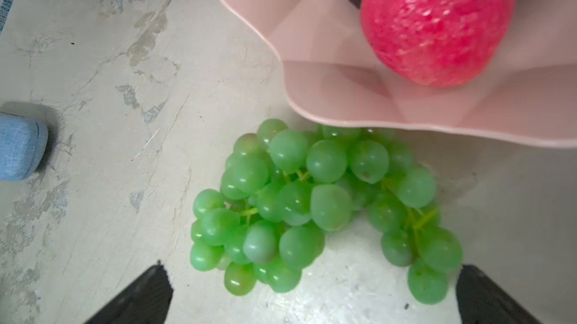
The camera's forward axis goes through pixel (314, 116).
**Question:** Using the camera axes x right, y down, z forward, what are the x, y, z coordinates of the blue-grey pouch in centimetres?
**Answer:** -30.6, 2.6, 29.0

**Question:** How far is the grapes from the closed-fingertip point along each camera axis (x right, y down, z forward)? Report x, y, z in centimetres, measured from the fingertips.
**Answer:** -0.2, -1.5, 3.4

